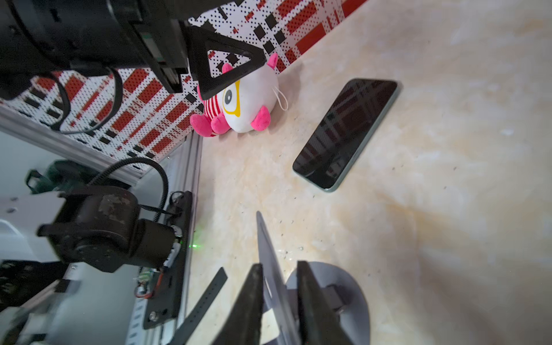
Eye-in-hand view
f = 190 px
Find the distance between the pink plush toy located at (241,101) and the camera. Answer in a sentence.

I'd estimate 30.6 cm.

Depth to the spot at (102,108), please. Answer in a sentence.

Its depth is about 46.6 cm.

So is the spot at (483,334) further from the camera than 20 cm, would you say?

Nope.

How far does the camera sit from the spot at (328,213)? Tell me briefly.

21.0 cm or so.

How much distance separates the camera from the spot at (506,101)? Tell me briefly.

Around 16.5 cm.

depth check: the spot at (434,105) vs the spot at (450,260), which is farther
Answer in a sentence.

The farther one is the spot at (434,105).

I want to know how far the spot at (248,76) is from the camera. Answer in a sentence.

That's 30.6 cm.

